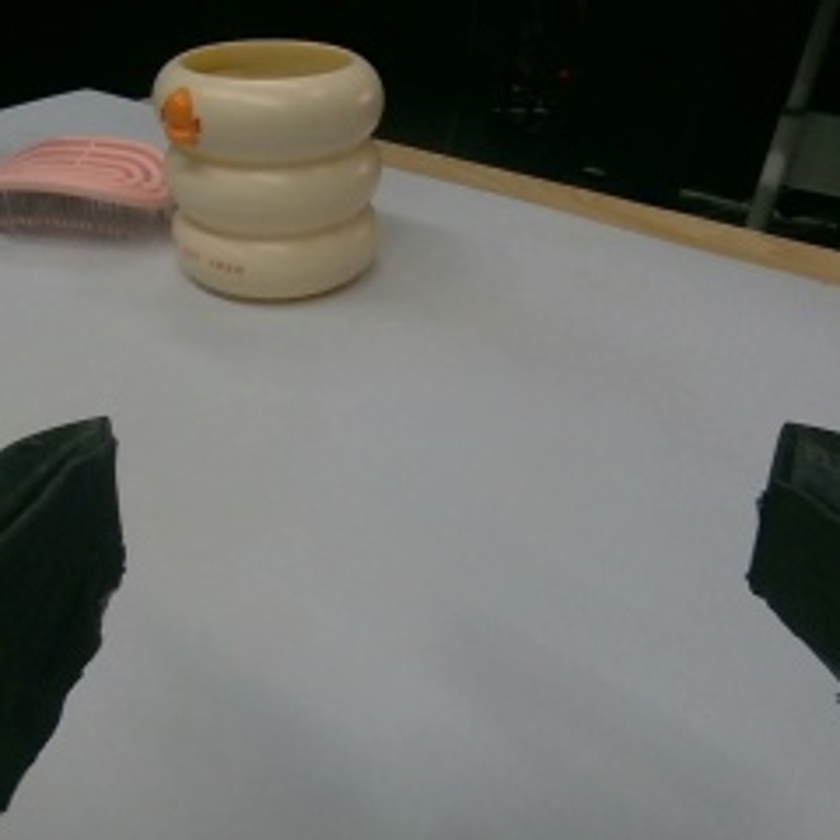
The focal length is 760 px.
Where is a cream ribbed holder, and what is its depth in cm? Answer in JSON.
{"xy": [271, 106], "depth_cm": 30.3}
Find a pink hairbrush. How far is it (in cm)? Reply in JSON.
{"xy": [78, 183], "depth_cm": 39.4}
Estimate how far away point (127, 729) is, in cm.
18.8
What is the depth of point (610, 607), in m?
0.22
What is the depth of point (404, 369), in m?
0.32
